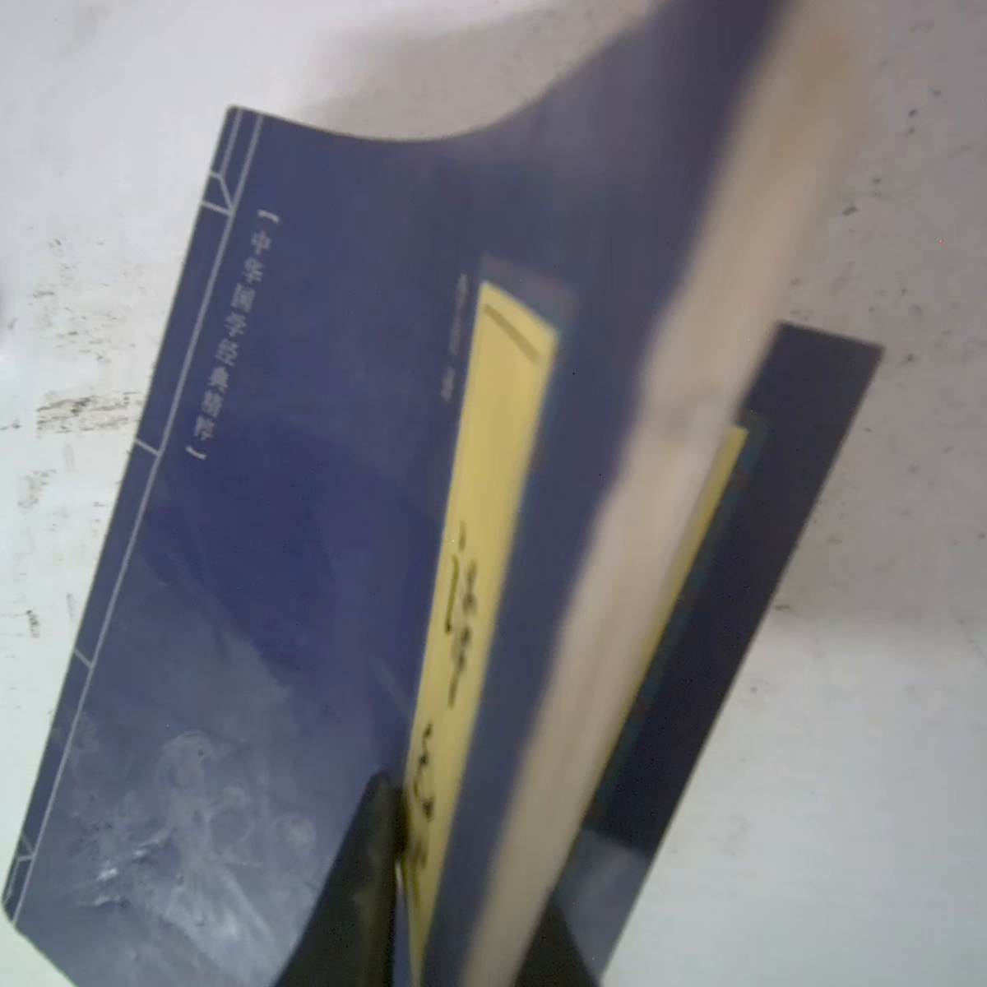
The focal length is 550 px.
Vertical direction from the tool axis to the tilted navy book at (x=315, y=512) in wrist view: up
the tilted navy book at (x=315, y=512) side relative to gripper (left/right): left
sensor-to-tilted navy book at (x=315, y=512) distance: 112 mm
